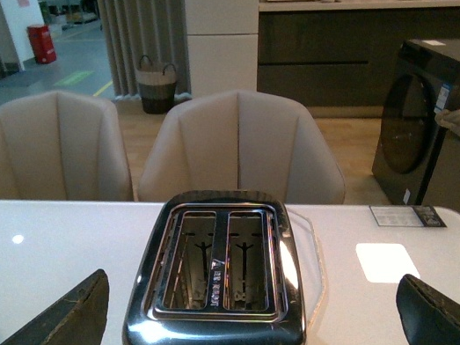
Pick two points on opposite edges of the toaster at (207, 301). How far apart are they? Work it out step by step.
Real span: about 14.9 cm
Edge pixels: (129, 301), (303, 301)
Span in the image = 303 - 129 = 174 px
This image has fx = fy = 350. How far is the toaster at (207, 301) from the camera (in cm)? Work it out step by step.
Depth = focal length * real span / span in the image = 350 * 14.9 / 174 = 30.0 cm
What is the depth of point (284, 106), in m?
0.880
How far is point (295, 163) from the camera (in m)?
0.883
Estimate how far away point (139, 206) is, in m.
0.788
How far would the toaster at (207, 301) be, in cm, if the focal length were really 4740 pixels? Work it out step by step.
Depth = focal length * real span / span in the image = 4740 * 14.9 / 174 = 405.9 cm
